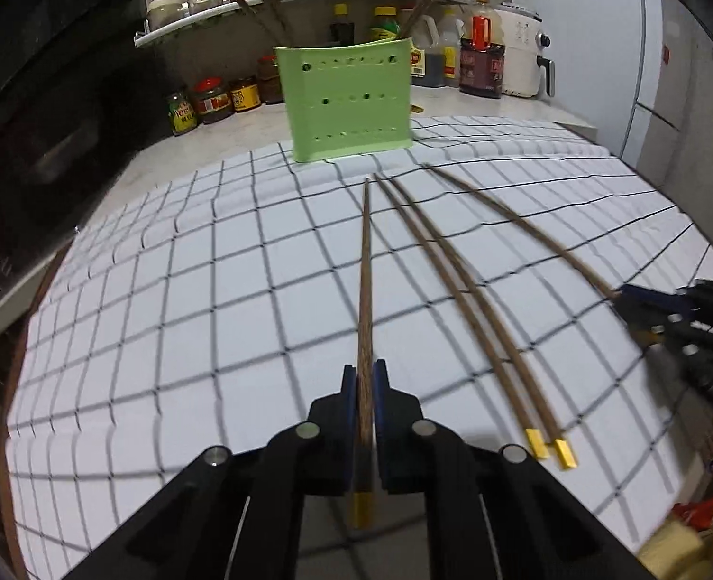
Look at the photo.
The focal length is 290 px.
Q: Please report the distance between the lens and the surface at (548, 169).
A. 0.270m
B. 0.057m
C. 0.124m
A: A.
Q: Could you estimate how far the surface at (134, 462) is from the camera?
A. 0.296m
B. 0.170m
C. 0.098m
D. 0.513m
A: C.
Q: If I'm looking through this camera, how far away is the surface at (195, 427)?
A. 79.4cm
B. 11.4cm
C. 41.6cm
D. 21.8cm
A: B.
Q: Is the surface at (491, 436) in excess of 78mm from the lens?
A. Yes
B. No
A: A.
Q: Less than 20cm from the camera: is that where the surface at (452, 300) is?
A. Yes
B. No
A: A.
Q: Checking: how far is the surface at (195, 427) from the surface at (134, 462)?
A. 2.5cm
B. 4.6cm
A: B.
